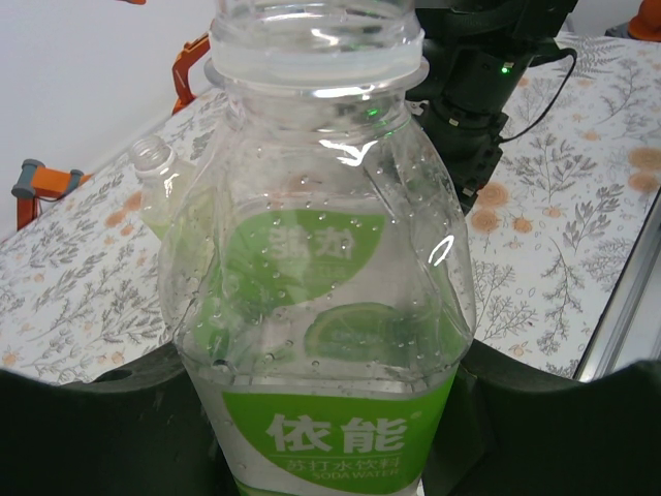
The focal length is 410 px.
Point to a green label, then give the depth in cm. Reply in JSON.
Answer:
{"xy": [331, 439], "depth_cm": 7.4}

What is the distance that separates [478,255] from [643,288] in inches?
5.76

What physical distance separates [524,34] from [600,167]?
28.5 centimetres

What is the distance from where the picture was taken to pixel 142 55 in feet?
2.234

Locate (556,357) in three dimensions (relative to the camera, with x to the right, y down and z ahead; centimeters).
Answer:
(19.8, 9.3, 34.6)

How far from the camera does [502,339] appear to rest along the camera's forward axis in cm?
36.4

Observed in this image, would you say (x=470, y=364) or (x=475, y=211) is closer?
(x=470, y=364)

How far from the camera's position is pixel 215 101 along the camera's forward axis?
0.725 metres

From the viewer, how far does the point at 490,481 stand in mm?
68

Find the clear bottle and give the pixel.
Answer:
(321, 311)

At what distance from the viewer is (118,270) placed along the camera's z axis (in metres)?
0.515

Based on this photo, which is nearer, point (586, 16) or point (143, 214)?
point (143, 214)

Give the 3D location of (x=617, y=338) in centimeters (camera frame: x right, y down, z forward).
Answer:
(25.1, 7.7, 34.6)

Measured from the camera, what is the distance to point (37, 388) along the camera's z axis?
4.0cm

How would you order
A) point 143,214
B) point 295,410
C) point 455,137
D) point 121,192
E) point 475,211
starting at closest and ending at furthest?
point 295,410 → point 143,214 → point 455,137 → point 475,211 → point 121,192

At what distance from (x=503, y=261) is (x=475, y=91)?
0.188 m

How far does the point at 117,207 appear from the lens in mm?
594

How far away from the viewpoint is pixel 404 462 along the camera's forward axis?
3.24 inches

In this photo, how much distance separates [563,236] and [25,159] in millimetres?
743
